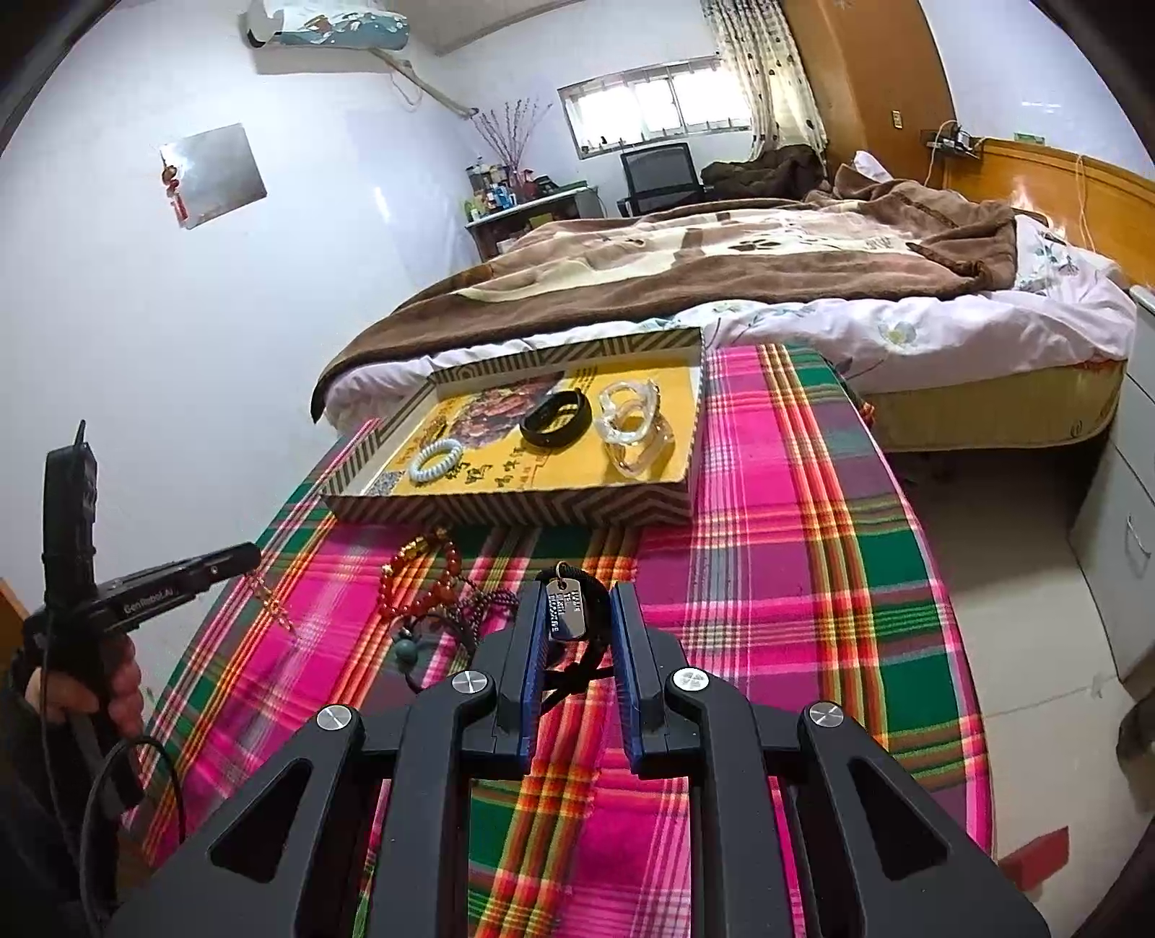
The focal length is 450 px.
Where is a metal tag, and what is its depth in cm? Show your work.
Location: (563, 594)
Edges: (562, 578), (569, 641)
Span in pixels = √((569 - 562)² + (641 - 578)²) = 63 px
True span ≈ 1.8 cm
Depth = focal length · true span / span in pixels = 450 · 1.8 / 63 = 12.9 cm
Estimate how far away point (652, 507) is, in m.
0.254
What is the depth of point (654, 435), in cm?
29.8
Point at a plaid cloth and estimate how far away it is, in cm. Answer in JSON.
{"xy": [800, 587], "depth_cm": 20.1}
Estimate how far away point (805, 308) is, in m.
0.561
